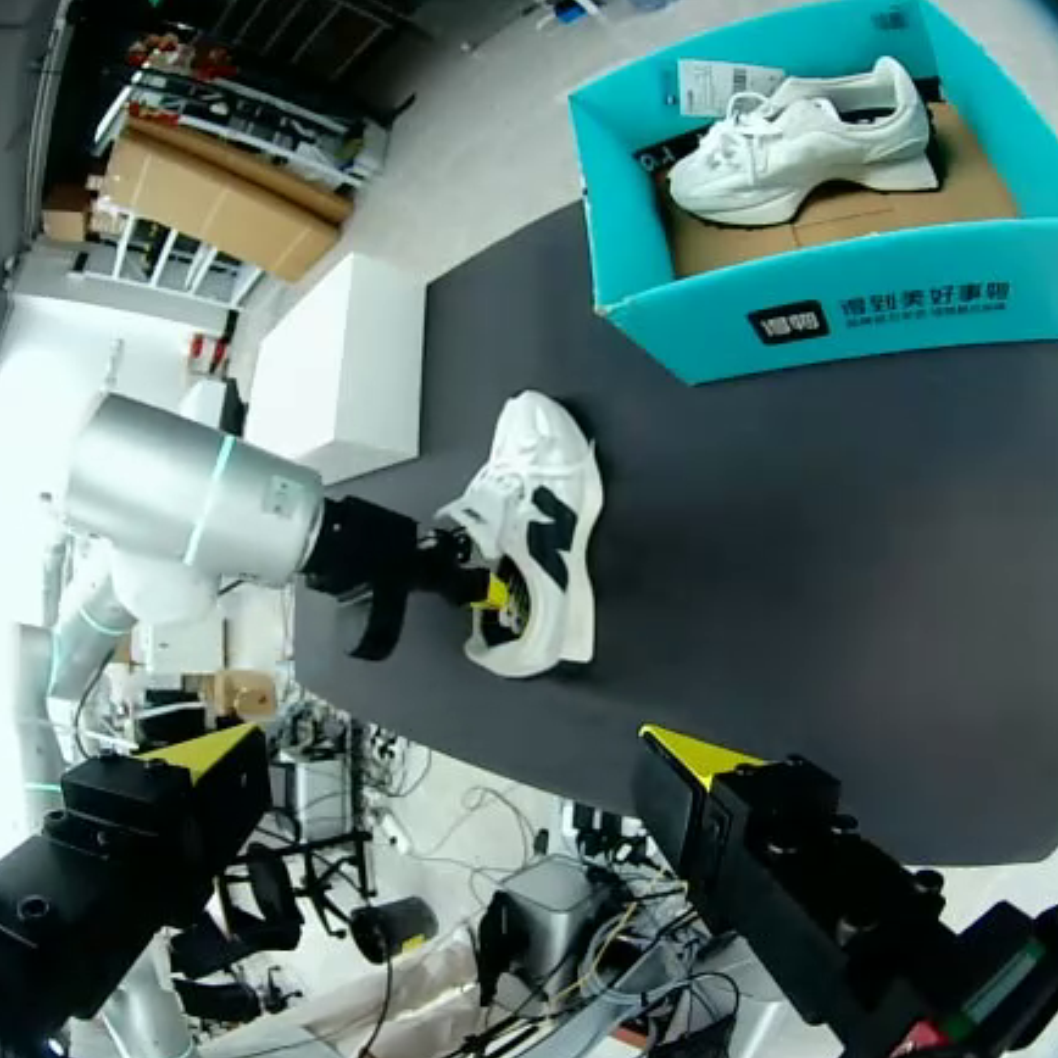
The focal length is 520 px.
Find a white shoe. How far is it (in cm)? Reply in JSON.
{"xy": [530, 508], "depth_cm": 46.6}
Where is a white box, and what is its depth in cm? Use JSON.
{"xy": [340, 366], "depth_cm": 64.4}
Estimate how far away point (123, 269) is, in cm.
366.0
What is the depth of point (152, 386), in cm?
417.0
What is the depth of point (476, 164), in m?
1.947
